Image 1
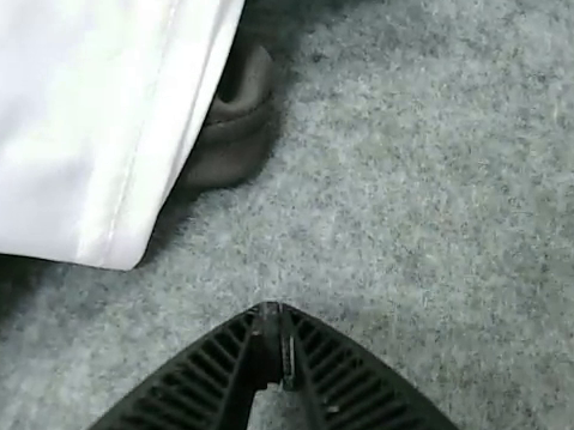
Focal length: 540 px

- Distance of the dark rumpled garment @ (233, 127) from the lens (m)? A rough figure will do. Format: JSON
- {"result_m": 0.15}
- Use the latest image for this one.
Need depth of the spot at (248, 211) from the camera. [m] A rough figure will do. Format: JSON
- {"result_m": 0.16}
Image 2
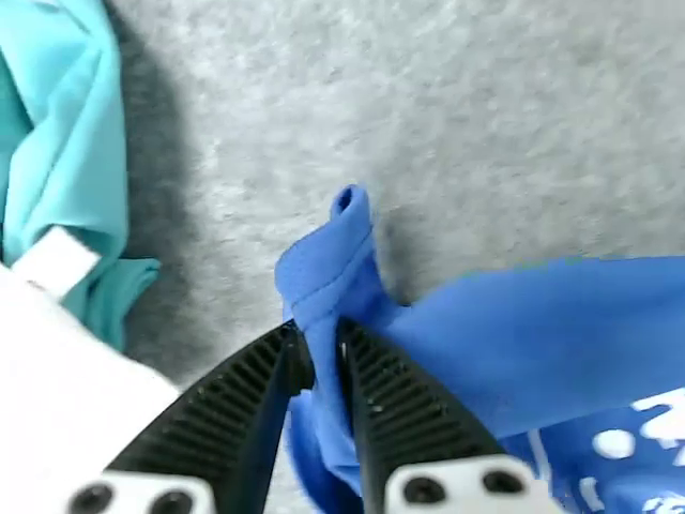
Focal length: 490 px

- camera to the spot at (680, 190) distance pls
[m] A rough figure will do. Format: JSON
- {"result_m": 0.17}
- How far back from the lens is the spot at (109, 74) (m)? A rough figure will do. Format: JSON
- {"result_m": 0.13}
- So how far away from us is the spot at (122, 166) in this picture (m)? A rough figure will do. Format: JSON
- {"result_m": 0.15}
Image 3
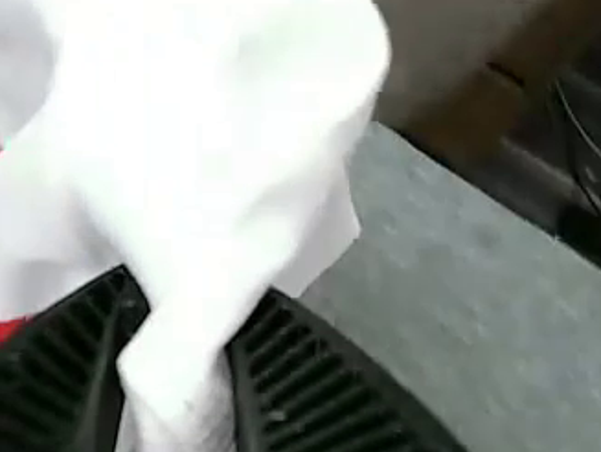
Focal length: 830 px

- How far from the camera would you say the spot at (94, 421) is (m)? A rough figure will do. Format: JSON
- {"result_m": 0.10}
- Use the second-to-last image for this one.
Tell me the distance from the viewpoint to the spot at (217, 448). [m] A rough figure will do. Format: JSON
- {"result_m": 0.09}
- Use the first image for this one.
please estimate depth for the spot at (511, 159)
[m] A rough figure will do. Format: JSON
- {"result_m": 0.16}
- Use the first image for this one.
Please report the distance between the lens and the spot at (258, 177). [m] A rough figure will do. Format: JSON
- {"result_m": 0.16}
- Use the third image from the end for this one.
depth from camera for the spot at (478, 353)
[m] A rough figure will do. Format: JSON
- {"result_m": 0.14}
